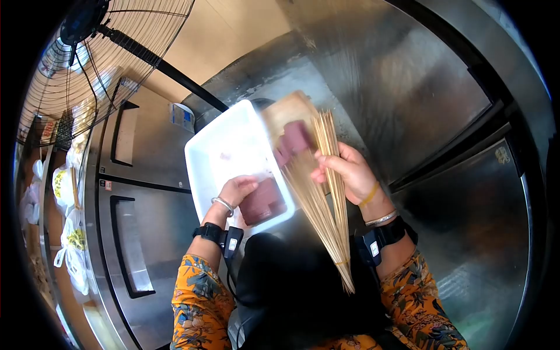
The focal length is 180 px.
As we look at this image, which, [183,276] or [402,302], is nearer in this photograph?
[402,302]

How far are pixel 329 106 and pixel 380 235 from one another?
0.78 m

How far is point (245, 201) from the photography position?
0.48 meters

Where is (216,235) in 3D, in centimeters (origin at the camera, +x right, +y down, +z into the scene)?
(-14.2, 11.3, 32.7)

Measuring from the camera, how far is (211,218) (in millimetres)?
341

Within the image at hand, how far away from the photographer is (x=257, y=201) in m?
0.47

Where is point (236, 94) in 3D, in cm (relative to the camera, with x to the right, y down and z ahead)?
(-33.2, -55.3, 104.5)

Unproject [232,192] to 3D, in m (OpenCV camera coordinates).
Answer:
(-0.125, 0.030, 0.395)

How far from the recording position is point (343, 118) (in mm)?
880

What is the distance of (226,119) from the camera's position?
1.581 ft

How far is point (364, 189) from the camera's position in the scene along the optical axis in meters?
0.25

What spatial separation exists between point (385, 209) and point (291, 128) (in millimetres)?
223

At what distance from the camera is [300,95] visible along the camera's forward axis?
541mm

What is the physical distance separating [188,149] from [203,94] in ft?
0.77

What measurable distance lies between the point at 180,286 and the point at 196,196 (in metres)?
0.30

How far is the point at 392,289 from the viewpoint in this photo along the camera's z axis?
233 millimetres

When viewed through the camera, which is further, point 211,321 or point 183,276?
point 183,276

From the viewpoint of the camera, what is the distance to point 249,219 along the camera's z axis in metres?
0.46

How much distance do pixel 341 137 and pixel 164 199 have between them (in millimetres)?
863

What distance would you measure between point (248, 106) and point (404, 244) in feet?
1.63
